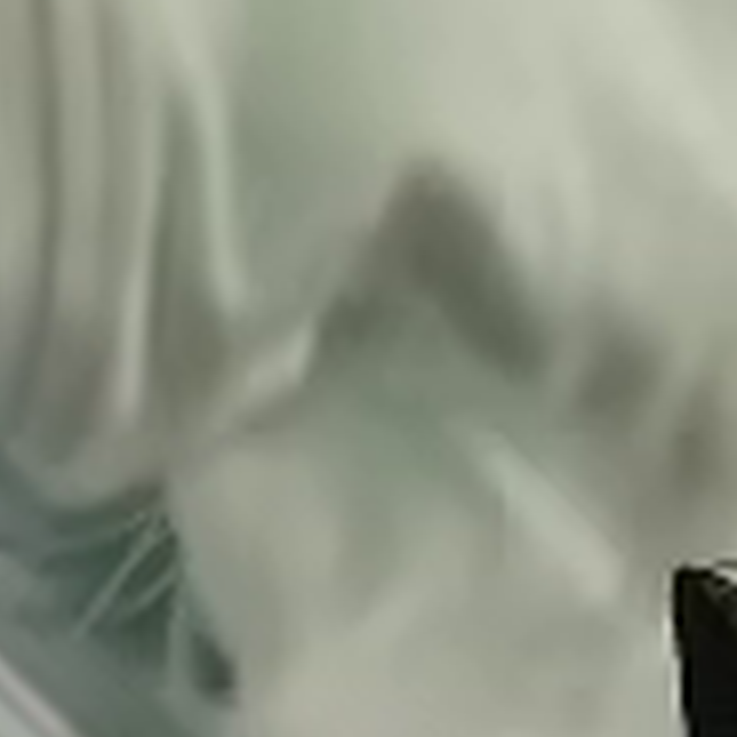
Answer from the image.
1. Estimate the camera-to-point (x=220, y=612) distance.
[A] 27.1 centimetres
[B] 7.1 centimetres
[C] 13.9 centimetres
[A] 27.1 centimetres
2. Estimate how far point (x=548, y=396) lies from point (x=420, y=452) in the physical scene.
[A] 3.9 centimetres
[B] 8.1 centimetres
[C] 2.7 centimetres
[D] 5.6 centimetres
[C] 2.7 centimetres
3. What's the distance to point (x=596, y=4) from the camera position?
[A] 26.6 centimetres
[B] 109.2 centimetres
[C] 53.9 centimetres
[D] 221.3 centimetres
[A] 26.6 centimetres
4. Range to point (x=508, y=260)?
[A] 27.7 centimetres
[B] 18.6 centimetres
[A] 27.7 centimetres
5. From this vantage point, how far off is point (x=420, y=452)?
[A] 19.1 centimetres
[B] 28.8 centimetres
[B] 28.8 centimetres
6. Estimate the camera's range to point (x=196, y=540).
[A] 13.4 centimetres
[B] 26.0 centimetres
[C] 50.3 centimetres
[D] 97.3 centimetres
[B] 26.0 centimetres
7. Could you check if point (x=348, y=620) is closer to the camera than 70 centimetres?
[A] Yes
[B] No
[A] Yes
